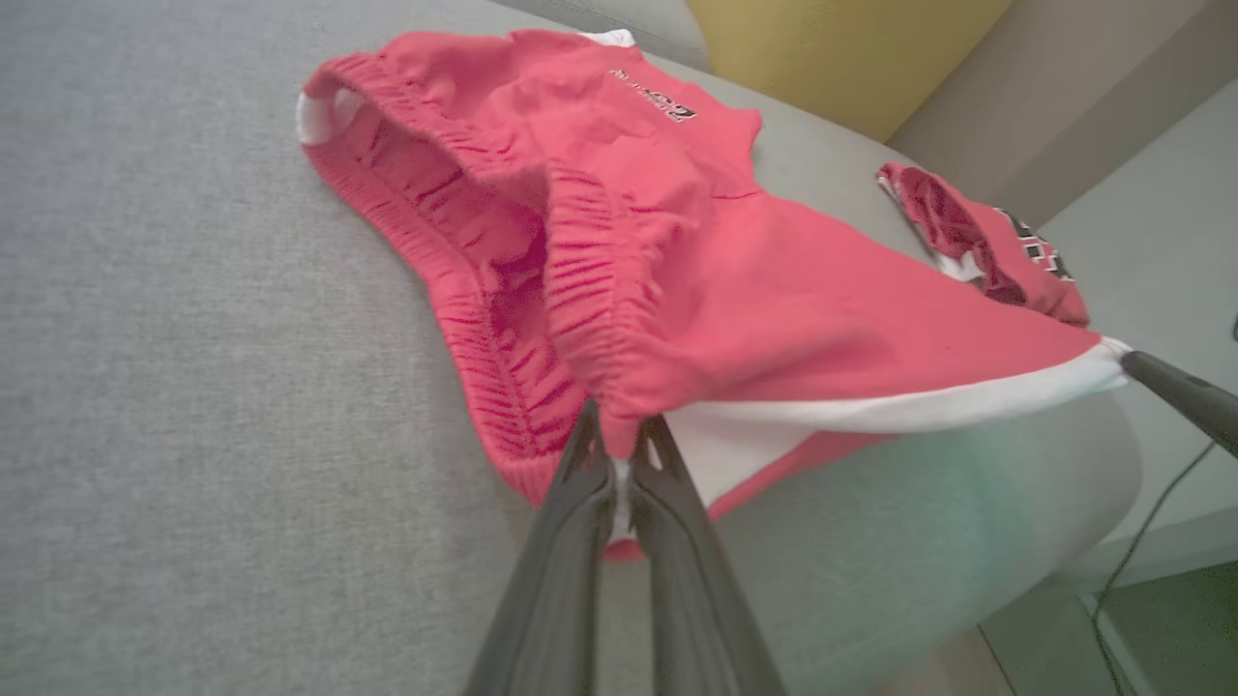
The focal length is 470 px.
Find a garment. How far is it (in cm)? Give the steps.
Pixel: (994, 252)
Opposite edges: (886, 191), (1083, 302)
Size in pixels = sqrt((1083 - 886)**2 + (302 - 191)**2) = 226 px
Real size ~ 18.2 cm
Distance = focal length * real size / size in pixels = 470 * 18.2 / 226 = 37.8 cm
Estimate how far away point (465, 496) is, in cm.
14.9
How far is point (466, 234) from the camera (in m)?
0.176
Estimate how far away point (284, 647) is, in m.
0.116
